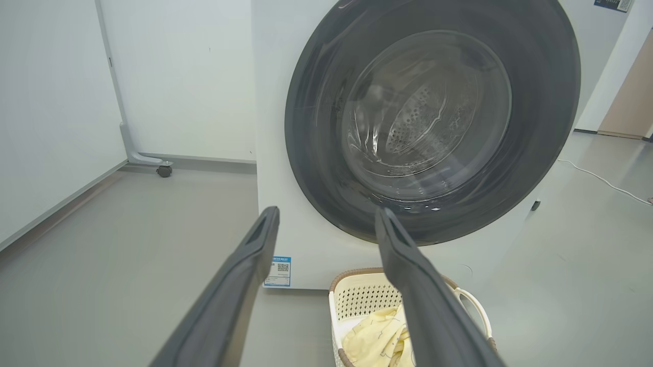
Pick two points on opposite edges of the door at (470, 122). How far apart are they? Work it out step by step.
Real size ≈ 47.2 cm
Edges: (284, 122), (573, 122)
Size in pixels = 573 - 284 = 289 px
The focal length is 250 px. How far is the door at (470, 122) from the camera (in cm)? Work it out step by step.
Distance from the camera = focal length · real size / size in pixels = 250 · 47.2 / 289 = 40.8 cm
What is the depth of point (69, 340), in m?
0.493
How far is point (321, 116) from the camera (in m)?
0.406
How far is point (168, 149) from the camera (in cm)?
109.3
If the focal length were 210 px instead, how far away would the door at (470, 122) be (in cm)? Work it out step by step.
Distance from the camera = focal length · real size / size in pixels = 210 · 47.2 / 289 = 34.3 cm
